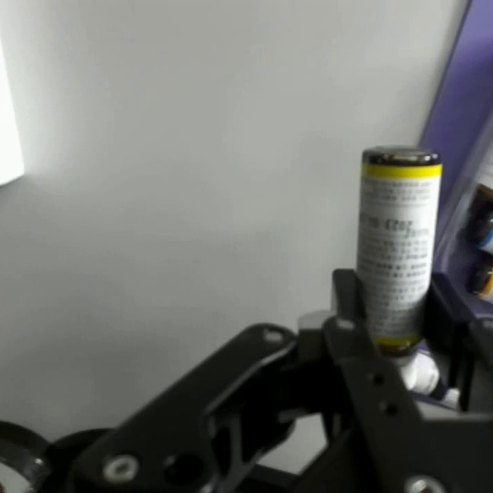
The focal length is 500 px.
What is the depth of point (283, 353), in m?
0.118
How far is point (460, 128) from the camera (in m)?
0.253
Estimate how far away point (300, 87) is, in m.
0.253
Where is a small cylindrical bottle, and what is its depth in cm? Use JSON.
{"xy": [399, 233], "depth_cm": 14.9}
